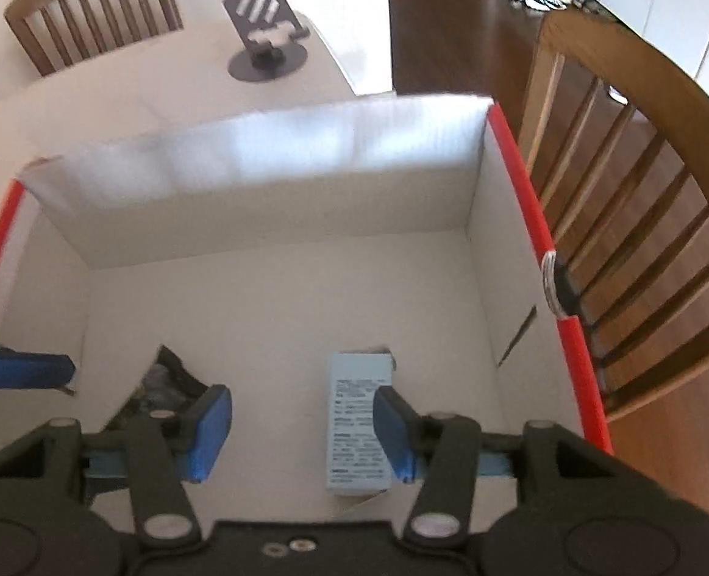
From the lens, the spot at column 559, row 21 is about 45cm away.
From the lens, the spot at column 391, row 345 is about 27cm away.
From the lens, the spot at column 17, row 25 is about 77cm away.
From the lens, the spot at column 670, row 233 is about 111cm away.
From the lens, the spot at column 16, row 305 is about 20cm away.
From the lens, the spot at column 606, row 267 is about 56cm away.
